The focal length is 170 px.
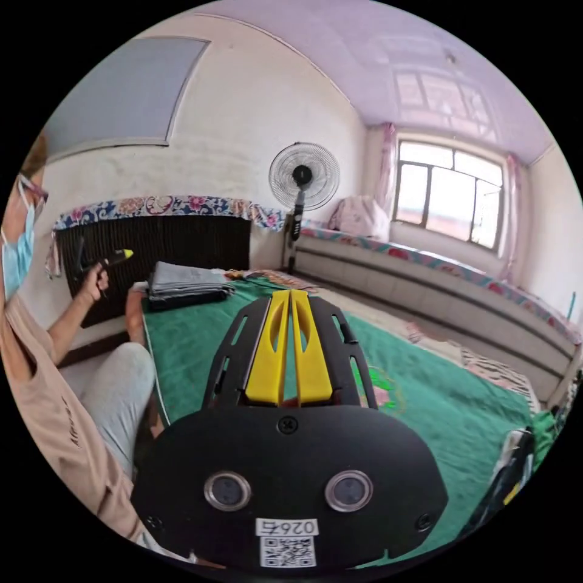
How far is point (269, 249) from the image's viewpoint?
2159 mm

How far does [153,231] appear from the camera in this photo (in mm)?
1052

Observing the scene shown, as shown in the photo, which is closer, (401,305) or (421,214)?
(401,305)

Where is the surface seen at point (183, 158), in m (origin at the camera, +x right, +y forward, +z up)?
(-0.992, 1.050, 1.233)

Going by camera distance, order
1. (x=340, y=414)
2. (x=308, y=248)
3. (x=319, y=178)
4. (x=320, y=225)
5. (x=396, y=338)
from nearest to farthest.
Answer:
(x=340, y=414)
(x=396, y=338)
(x=319, y=178)
(x=308, y=248)
(x=320, y=225)

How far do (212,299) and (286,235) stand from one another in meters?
1.552

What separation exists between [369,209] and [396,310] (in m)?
2.212

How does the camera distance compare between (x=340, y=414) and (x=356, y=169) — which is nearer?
(x=340, y=414)

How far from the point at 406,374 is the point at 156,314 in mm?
1360

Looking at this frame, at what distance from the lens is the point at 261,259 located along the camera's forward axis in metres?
2.089

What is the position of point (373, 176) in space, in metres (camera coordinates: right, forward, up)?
(1.964, 3.379, 2.971)

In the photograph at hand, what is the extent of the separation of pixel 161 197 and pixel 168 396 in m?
1.417

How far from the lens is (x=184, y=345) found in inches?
25.91

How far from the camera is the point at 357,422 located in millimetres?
45

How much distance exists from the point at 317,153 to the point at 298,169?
25.3 centimetres

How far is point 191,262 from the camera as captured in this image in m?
1.396

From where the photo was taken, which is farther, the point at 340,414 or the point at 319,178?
the point at 319,178

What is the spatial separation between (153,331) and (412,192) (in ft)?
16.978

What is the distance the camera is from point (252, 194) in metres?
1.710

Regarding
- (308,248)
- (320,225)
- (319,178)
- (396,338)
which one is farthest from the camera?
(320,225)

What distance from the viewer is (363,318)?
1.085m

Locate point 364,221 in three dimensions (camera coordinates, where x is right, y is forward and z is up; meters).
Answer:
(1.286, 2.827, 1.368)

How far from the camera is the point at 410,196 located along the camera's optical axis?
3239 mm
